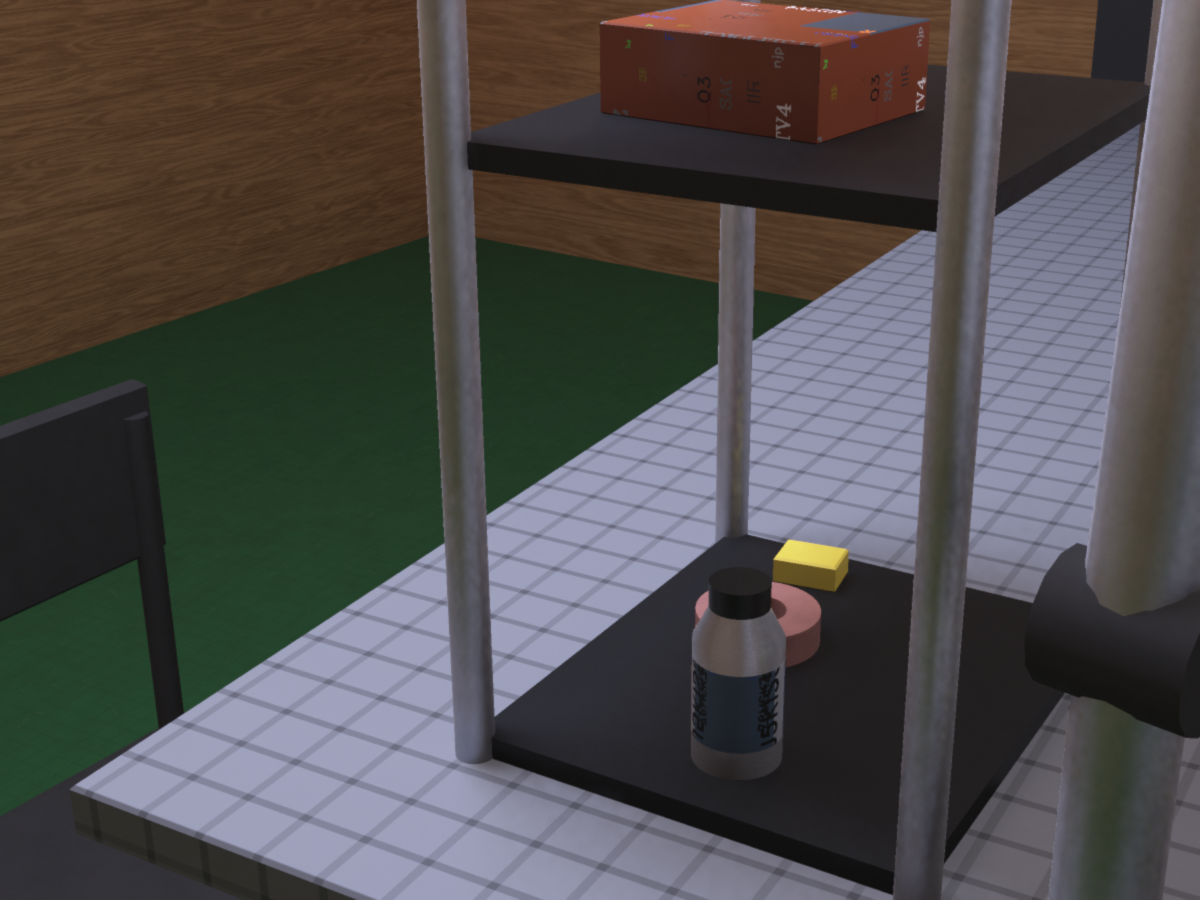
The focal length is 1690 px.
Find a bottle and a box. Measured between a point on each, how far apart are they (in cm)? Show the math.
Bottle: pixel (738, 678), depth: about 80.0 cm
Box: pixel (764, 69), depth: about 73.5 cm
Offset in the image plane: about 27.3 cm
Depth offset = 80.0 - 73.5 = 6.5 cm
Straight-line distance = sqrt(offset in the image plane^2 + depth offset^2) = sqrt(27.3^2 + 6.5^2) = 28.1 cm
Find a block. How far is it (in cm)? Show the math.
Location: (810, 565)
Edges: (774, 559), (846, 571)
Size in pixels = sqrt((846 - 774)^2 + (571 - 559)^2) = 73 px
Real size: about 4.3 cm
Depth = focal length * real size / size in pixels = 1690 * 4.3 / 73 = 99.5 cm
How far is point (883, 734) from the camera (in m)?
0.858
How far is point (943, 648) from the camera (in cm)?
69.1
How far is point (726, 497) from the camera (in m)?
1.067
